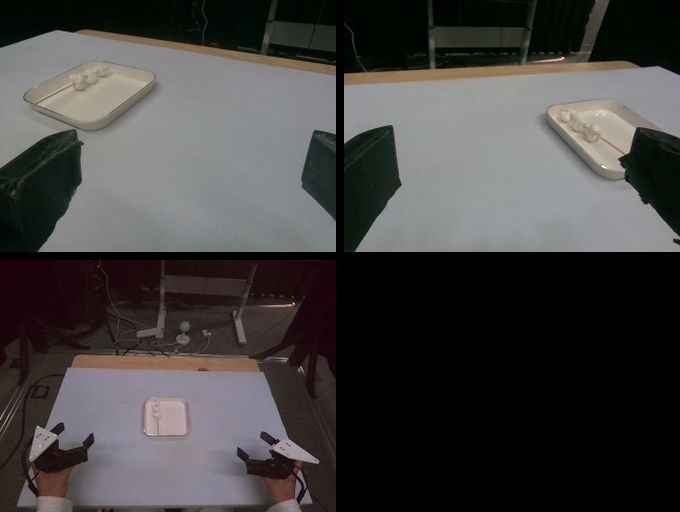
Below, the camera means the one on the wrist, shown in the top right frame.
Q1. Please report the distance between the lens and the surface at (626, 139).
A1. about 360 mm

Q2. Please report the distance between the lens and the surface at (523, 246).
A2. about 203 mm

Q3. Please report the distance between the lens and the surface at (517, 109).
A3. about 389 mm

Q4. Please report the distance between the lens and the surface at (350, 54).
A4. about 1505 mm

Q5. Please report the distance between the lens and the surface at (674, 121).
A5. about 433 mm

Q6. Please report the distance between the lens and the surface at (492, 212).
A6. about 224 mm

